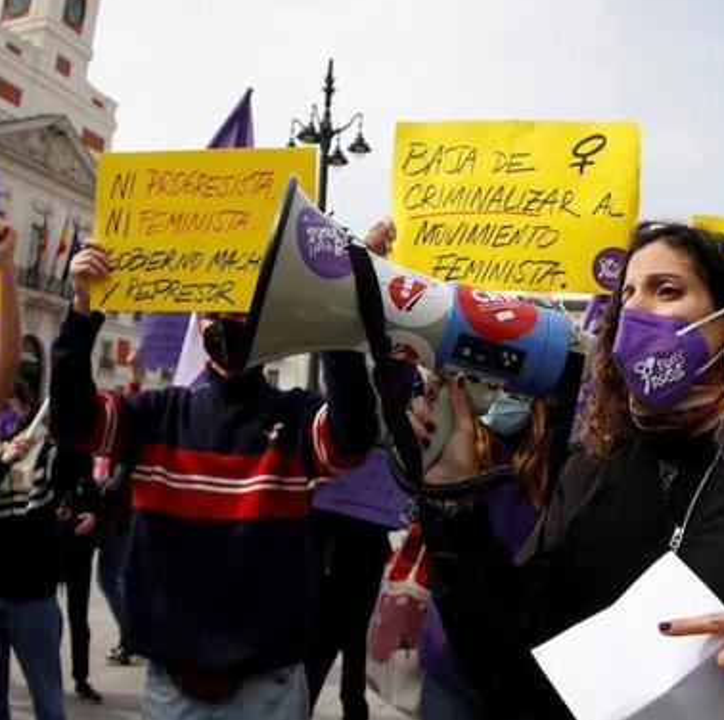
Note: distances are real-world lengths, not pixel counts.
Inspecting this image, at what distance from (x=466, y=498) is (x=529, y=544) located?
0.31m

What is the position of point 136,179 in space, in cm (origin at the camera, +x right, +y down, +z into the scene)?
(-84, -69, 400)

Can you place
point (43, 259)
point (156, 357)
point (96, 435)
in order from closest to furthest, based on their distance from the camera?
point (96, 435)
point (156, 357)
point (43, 259)

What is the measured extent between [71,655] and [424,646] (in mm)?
4869

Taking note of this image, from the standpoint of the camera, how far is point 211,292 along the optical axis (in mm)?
3857

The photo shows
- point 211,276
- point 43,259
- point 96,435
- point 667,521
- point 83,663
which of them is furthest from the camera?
point 43,259

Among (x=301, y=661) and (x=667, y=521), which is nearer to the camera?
(x=667, y=521)

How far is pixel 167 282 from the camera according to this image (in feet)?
12.6

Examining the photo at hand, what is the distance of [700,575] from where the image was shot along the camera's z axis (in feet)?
5.00

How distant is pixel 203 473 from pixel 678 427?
6.06ft

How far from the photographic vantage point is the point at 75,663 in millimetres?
6744

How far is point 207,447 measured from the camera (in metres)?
3.27

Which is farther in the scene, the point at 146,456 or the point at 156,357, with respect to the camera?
the point at 156,357

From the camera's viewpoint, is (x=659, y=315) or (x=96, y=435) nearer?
(x=659, y=315)

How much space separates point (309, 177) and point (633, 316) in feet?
7.31

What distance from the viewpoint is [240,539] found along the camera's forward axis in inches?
124

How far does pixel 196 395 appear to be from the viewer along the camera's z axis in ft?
11.0

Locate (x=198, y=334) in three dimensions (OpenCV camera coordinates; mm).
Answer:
(-691, -111, 4491)

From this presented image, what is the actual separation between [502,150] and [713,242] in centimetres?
271

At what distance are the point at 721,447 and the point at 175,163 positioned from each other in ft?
9.24

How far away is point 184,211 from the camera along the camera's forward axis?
3.91 metres

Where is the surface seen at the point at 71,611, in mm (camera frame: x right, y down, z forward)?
(-1837, 1616, 6797)

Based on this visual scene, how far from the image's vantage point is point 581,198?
4255 millimetres
